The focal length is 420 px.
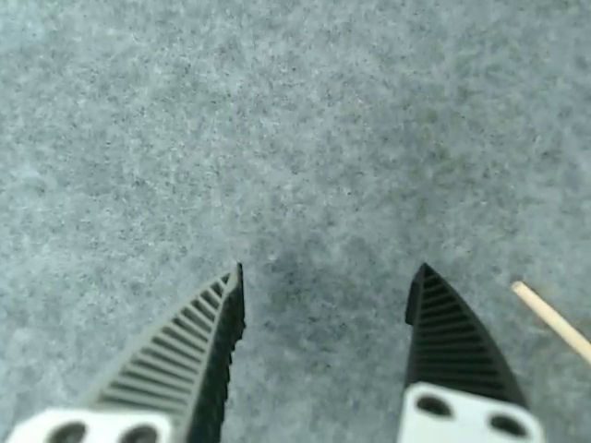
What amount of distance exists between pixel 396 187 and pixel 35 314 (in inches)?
5.40

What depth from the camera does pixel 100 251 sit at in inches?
5.83

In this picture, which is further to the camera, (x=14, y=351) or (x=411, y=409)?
(x=14, y=351)

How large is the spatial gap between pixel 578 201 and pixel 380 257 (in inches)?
3.35

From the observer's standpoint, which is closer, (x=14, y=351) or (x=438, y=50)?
(x=14, y=351)

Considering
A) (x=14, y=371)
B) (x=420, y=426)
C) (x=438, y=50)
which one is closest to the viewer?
(x=420, y=426)

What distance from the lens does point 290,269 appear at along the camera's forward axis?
0.15 metres

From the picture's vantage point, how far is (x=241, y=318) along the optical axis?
12.0cm

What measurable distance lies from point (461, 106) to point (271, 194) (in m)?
0.08

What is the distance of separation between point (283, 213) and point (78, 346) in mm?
85

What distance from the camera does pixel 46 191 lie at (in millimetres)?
149

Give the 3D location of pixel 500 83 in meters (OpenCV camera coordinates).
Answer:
(0.084, -0.057, 0.170)

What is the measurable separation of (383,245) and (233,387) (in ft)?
0.24

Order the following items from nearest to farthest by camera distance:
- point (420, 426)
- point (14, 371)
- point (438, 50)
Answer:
point (420, 426) < point (14, 371) < point (438, 50)

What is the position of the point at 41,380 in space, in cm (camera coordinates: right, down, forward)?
(-8.6, 5.3, 14.1)

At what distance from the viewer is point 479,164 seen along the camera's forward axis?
16.5 cm

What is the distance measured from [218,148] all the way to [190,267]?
4.5cm

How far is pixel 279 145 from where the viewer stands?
0.16m

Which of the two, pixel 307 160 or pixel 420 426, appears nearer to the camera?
pixel 420 426

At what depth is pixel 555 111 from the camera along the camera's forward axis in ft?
0.56

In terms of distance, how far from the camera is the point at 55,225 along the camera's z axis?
0.484 feet

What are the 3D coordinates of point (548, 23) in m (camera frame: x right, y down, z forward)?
(0.107, -0.084, 0.175)

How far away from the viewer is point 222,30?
16.1 cm
